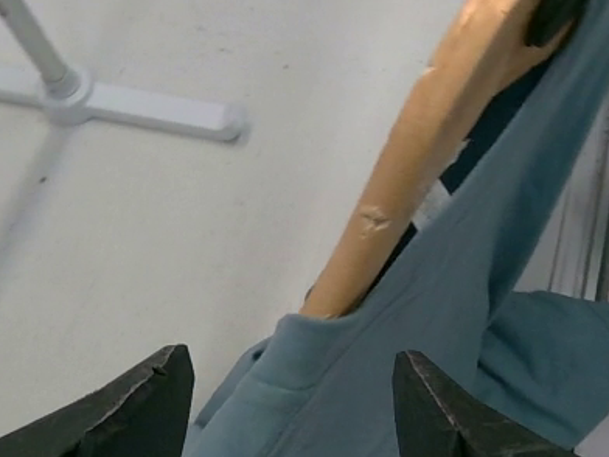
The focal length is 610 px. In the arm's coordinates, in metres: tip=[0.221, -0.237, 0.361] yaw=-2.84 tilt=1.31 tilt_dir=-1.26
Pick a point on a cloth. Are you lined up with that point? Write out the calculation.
Cloth: pixel (569, 355)
Spot straight below the gripper: (297, 395)
Gap right in the image ~ 0.190 m
Gap up in the image ~ 0.107 m
Image right, in the arm's axes = (cos(yaw), sin(yaw)) = (cos(-2.84), sin(-2.84)) = (-0.955, -0.297)
Image up, in the arm's axes = (-sin(yaw), cos(yaw)) = (0.297, -0.955)
Move = gap right * image right + gap up * image up = 0.190 * (-0.955, -0.297) + 0.107 * (0.297, -0.955) = (-0.150, -0.159) m
Goal = tip + move = (0.221, -0.237) + (-0.150, -0.159) = (0.071, -0.396) m
Distance to move = sqrt((-0.150)**2 + (-0.159)**2) = 0.219 m
Lined up (within 0.02 m)? 0.219 >= 0.02, so no
